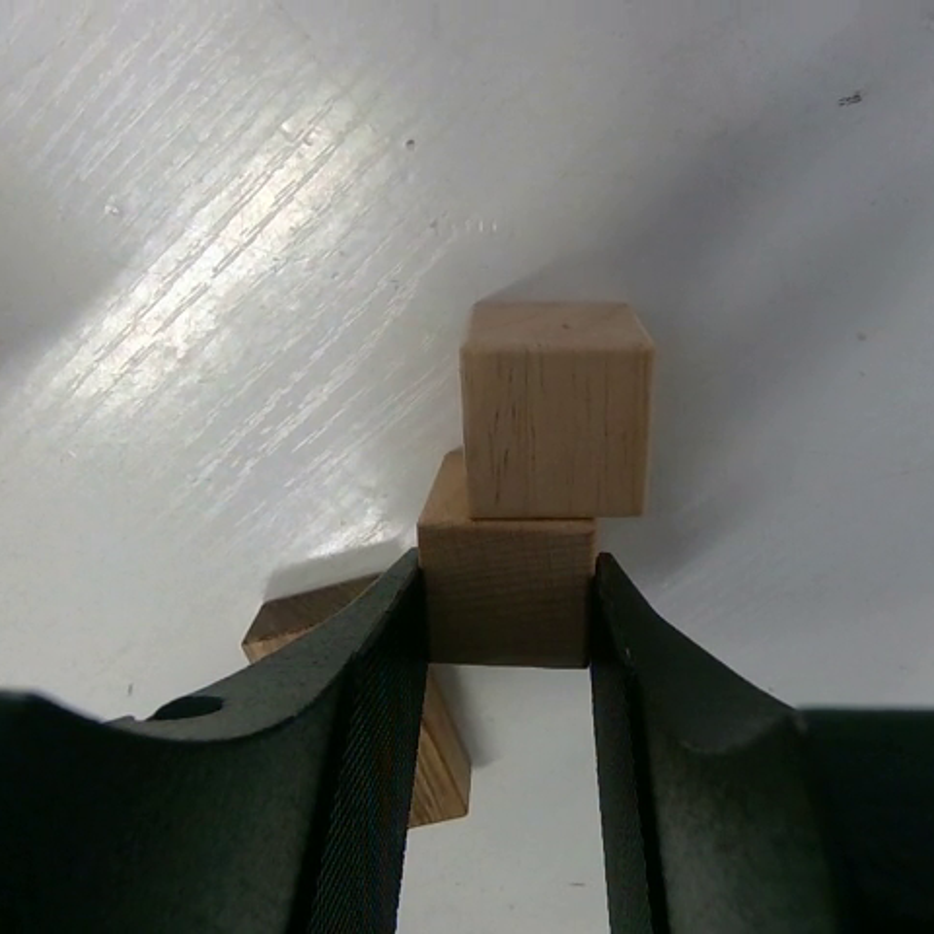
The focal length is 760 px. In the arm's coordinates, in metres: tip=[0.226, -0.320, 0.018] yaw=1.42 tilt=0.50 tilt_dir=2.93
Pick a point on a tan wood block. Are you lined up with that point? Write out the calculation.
Tan wood block: pixel (508, 584)
Going straight down, the gripper lands at: (509, 562)
Gap right in the picture ≈ 0.001 m
Gap up in the picture ≈ 0.006 m (as if seen from straight overhead; perspective puts the point's pixel below the landing spot)
Picture right, in the arm's axes = (cos(yaw), sin(yaw)) = (cos(1.42), sin(1.42)) = (0.150, 0.989)
Picture up, in the arm's axes = (-sin(yaw), cos(yaw)) = (-0.989, 0.150)
Move = gap right × picture right + gap up × picture up = 0.001 × (0.150, 0.989) + 0.006 × (-0.989, 0.150) = (-0.006, 0.002) m
New position = tip + move = (0.226, -0.320) + (-0.006, 0.002) = (0.220, -0.318) m
Distance to move = √((-0.006)² + 0.002²) = 0.006 m
Lined up (within 0.02 m)? 0.006 < 0.02, so yes
